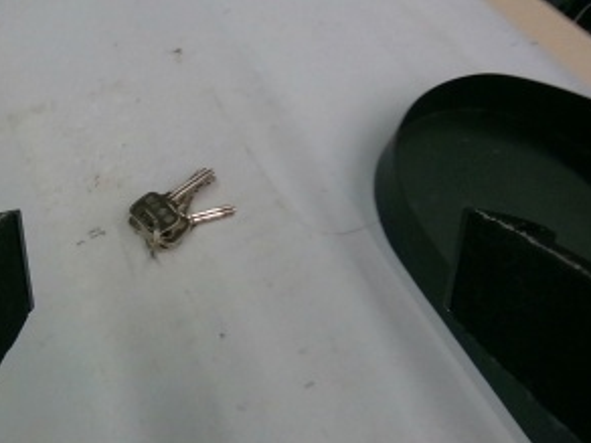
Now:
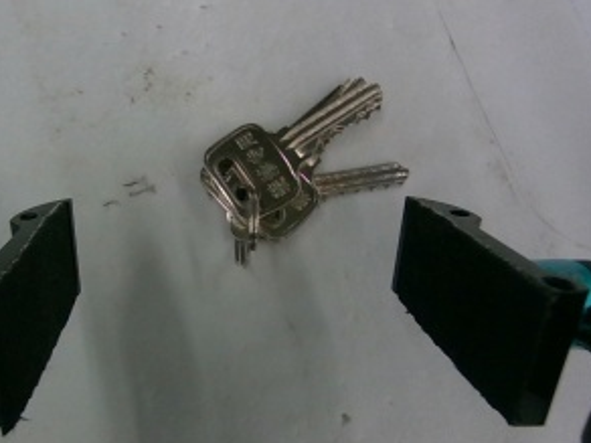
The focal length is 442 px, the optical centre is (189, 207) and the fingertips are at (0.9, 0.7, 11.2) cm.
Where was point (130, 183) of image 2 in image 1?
[91, 231]
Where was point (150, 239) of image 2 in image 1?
[105, 257]
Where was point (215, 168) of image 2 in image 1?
[136, 214]
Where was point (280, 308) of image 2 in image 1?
[179, 283]
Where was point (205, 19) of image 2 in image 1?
[125, 150]
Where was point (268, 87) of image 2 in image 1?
[160, 178]
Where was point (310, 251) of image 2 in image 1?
[191, 252]
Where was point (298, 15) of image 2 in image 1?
[171, 144]
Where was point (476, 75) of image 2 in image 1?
[261, 163]
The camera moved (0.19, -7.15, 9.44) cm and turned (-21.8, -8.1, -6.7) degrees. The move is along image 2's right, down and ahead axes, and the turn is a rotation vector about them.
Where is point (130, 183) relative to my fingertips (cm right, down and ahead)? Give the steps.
Match in image 1: (91, 231)
Lens distortion: small
Corrected for the turn = (91, 231) rotated by (21.8, 8.1, 6.7) degrees = (160, 50)
Disparity in y = 50 - 183 = -133 px
Pixels from centre = 50 - 207 = -157 px
Depth = (focal length × move down - pixels from centre × move ahead) / disparity = (442 × (-7.15) - (-157) × 9.44) / (-133) = (-3160.3 - (-1482.08)) / (-133) = -1678.22 / (-133) = 12.6 cm
Right of the camera = (x - centre x) × depth / focal length = (130 - 189) × 12.6 / 442 = -1.7 cm
Down from the camera = (y - centre y) × depth / focal length = (183 - 207) × 12.6 / 442 = -0.7 cm
Offset = (right, down, depth) - fingertips = (-1.7, -0.7, 12.6) - (0.9, 0.7, 11.2) = (-2.6, -1.4, 1.4) cm
If I closed now, would that point be between the fingertips? no
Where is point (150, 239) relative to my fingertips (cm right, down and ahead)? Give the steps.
Match in image 1: (105, 257)
Lens distortion: small
Corrected for the turn = (105, 257) rotated by (21.8, 8.1, 6.7) degrees = (172, 80)
Disparity in y = 80 - 239 = -159 px
Pixels from centre = 80 - 207 = -127 px
Depth = (focal length × move down - pixels from centre × move ahead) / disparity = (442 × (-7.15) - (-127) × 9.44) / (-159) = (-3160.3 - (-1198.88)) / (-159) = -1961.42 / (-159) = 12.3 cm
Right of the camera = (x - centre x) × depth / focal length = (150 - 189) × 12.3 / 442 = -1.1 cm
Down from the camera = (y - centre y) × depth / focal length = (239 - 207) × 12.3 / 442 = 0.9 cm
Offset = (right, down, depth) - fingertips = (-1.1, 0.9, 12.3) - (0.9, 0.7, 11.2) = (-2.0, 0.2, 1.1) cm
If I closed now, would that point be between the fingertips? maybe
